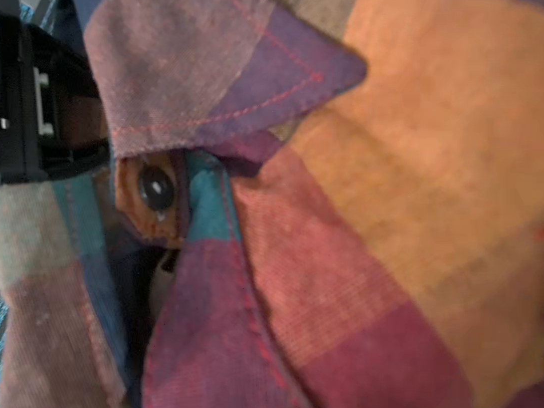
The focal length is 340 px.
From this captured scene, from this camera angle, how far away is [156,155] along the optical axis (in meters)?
0.081

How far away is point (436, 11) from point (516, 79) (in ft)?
0.052

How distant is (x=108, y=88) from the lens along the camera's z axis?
0.078 m

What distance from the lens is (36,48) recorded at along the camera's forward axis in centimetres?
11.5

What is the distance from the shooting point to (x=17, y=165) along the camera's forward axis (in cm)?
9.8

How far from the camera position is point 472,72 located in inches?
2.39

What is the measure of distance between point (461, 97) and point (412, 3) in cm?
1.8

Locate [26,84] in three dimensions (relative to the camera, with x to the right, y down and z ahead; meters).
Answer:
(-0.090, -0.042, 0.107)

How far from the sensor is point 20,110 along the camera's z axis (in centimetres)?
10.4

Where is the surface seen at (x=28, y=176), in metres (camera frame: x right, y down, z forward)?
(-0.083, -0.008, 0.100)

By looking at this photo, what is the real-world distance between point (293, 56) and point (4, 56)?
10.4 centimetres

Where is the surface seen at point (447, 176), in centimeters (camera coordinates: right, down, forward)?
(2.7, -0.4, 6.2)

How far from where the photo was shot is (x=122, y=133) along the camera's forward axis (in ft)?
0.251

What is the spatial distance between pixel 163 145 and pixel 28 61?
3.21 inches

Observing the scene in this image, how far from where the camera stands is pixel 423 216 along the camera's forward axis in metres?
0.063

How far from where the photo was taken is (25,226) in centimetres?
7.5
